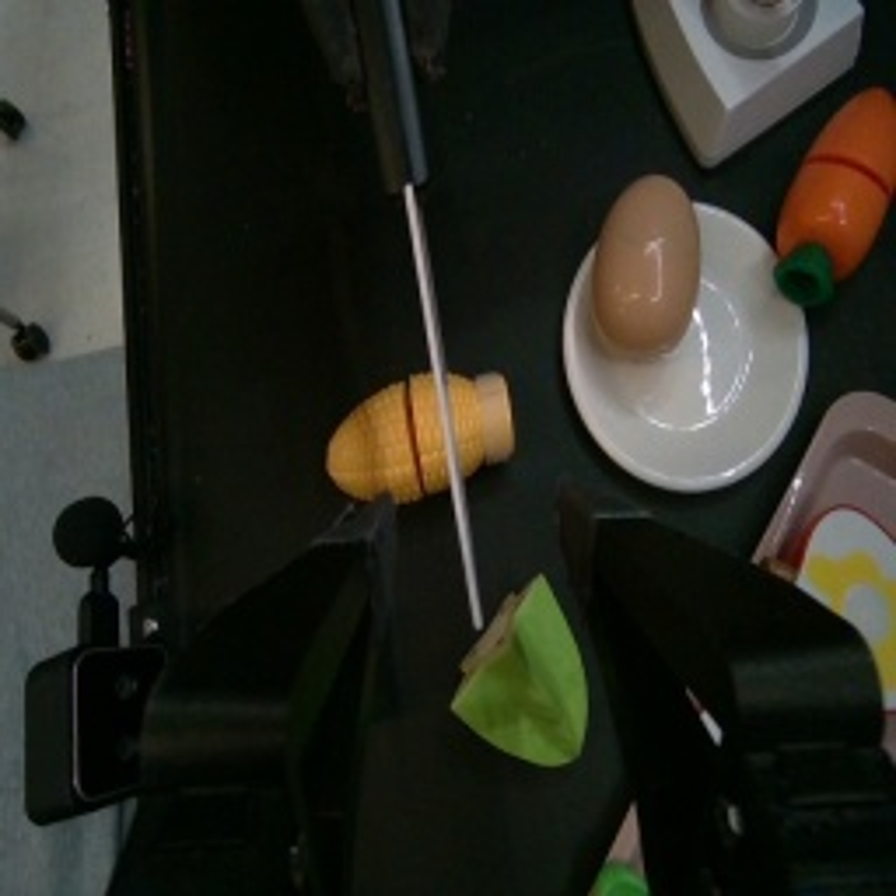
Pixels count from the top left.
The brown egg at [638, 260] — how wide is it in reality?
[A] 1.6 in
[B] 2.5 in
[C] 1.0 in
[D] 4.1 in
A

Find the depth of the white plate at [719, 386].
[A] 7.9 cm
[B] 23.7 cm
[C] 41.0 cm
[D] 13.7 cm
B

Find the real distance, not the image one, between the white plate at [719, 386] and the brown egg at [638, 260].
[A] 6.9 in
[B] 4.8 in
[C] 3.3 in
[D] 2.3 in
D

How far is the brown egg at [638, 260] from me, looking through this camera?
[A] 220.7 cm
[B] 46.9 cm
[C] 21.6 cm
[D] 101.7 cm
C

